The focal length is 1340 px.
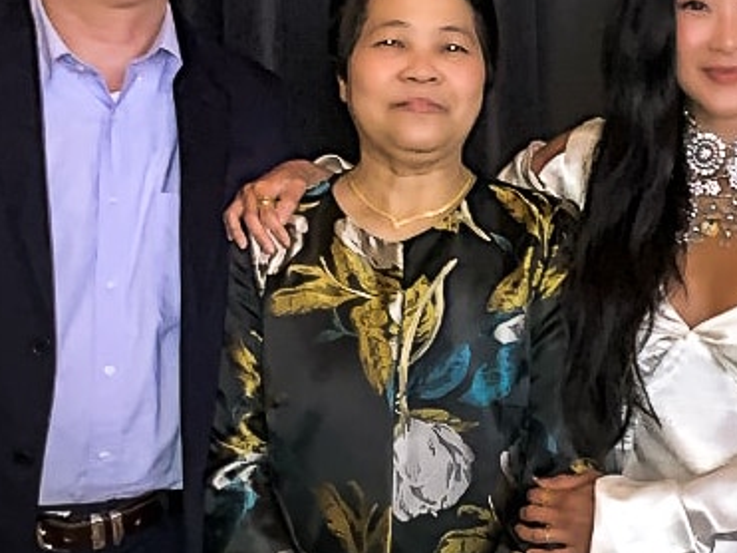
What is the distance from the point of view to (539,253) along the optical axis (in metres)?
1.38

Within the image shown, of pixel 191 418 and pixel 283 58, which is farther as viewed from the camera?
pixel 283 58

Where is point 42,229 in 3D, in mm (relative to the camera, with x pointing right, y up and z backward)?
(-338, 49, -1399)

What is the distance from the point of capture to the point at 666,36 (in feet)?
4.72

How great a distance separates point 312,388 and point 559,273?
0.28 meters

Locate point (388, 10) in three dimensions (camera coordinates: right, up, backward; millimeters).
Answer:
(20, 265, -1339)

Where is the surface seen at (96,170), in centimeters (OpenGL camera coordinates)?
(-29, 11, -144)

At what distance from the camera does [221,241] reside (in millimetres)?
1428

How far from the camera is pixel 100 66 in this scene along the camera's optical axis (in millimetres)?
1459

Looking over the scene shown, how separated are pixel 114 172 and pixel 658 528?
678 millimetres

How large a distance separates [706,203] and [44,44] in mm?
739

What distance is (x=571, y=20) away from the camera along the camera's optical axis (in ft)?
6.12

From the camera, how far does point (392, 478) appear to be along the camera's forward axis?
133 centimetres

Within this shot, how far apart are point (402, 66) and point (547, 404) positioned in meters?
0.37

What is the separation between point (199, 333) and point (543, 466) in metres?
0.38

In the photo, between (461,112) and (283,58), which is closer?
(461,112)

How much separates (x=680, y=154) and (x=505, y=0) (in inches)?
18.6

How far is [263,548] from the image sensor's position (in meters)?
1.36

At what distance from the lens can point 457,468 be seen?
4.39 ft

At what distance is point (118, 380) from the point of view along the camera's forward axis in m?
1.45
